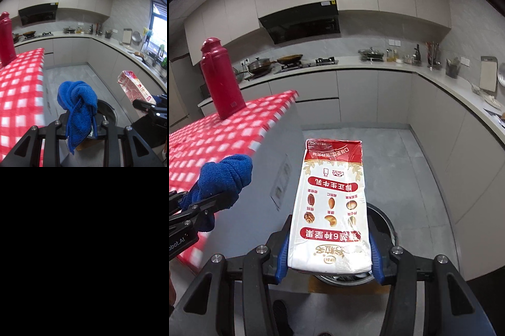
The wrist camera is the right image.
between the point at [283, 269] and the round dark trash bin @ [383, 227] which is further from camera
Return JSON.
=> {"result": "round dark trash bin @ [383, 227]"}
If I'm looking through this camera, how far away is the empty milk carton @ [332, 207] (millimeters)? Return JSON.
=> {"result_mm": 102}
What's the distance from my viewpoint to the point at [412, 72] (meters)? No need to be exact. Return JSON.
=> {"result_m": 1.36}
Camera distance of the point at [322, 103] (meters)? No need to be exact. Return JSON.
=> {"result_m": 1.73}
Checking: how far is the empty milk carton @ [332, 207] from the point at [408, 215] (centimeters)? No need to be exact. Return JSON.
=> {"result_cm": 116}
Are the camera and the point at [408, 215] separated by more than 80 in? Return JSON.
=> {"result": false}
